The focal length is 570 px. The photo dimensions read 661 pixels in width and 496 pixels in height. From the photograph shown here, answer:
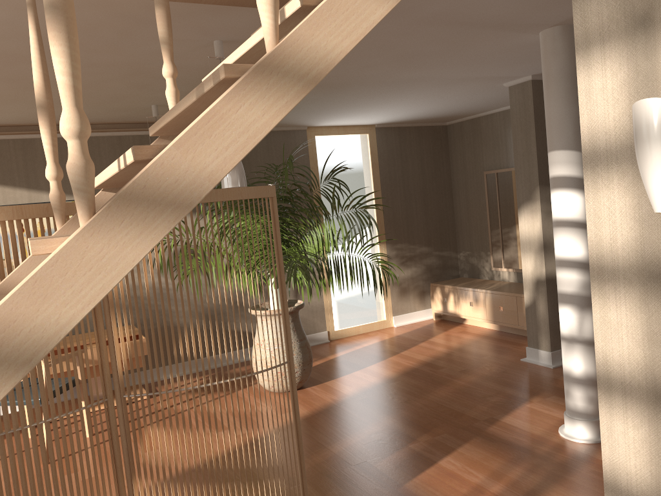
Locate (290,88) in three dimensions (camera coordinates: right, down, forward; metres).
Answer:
(-0.09, -0.35, 1.25)

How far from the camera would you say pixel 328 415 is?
13.8ft

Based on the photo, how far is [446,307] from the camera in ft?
22.1

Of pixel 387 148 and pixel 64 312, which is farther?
pixel 387 148

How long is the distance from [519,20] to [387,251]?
3988 millimetres

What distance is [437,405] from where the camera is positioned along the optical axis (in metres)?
4.18

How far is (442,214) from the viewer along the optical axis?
7.19 metres

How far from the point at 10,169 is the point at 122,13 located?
9.97 ft

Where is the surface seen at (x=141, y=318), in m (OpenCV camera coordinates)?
(-1.82, 0.67, 5.51)

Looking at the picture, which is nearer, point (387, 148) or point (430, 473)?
point (430, 473)

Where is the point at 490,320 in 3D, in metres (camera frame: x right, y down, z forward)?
(1.71, 0.78, 6.12)

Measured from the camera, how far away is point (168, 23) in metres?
2.04

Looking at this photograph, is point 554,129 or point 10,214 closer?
point 10,214

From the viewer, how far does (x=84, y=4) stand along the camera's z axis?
95.3 inches

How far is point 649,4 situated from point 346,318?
5356mm

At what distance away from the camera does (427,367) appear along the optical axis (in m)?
5.13

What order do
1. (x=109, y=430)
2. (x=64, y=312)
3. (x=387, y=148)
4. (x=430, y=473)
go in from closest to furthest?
1. (x=64, y=312)
2. (x=109, y=430)
3. (x=430, y=473)
4. (x=387, y=148)

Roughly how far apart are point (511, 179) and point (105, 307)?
5.12 meters

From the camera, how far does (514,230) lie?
640 cm

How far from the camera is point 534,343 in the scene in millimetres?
4951

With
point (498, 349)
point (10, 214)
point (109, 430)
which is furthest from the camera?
point (498, 349)

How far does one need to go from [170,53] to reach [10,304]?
1.31 m

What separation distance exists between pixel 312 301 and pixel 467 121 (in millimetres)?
2845
